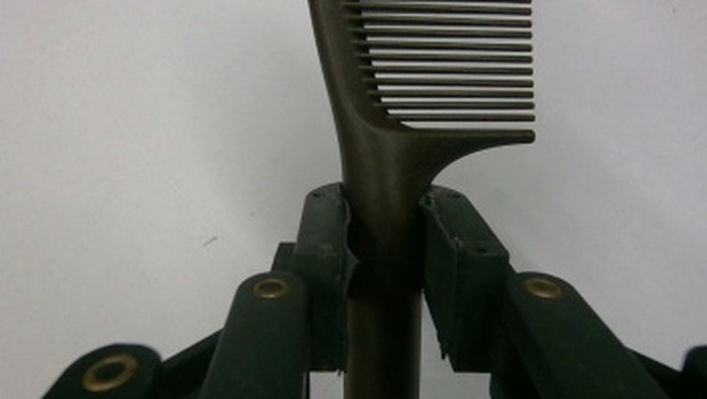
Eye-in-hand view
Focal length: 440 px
* **more distant of the comb at pixel x=434, y=46 / point x=474, y=182:** point x=474, y=182
* **estimated 3D distance, point x=482, y=58 to the comb at pixel x=434, y=46:** 0.9 centimetres
* **camera range to point x=482, y=58:** 7.7 centimetres
